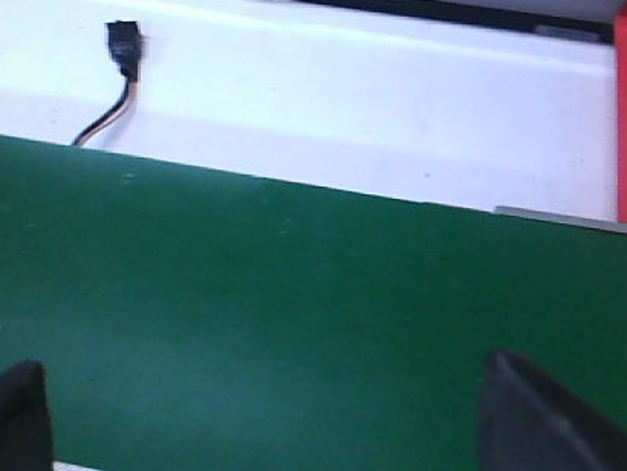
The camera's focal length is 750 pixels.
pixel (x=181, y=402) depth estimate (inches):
12
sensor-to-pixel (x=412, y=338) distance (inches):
13
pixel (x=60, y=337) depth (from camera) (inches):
13
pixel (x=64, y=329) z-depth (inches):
13
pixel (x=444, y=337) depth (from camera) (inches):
13
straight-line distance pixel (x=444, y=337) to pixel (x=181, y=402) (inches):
4
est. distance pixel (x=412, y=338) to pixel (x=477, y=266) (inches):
2
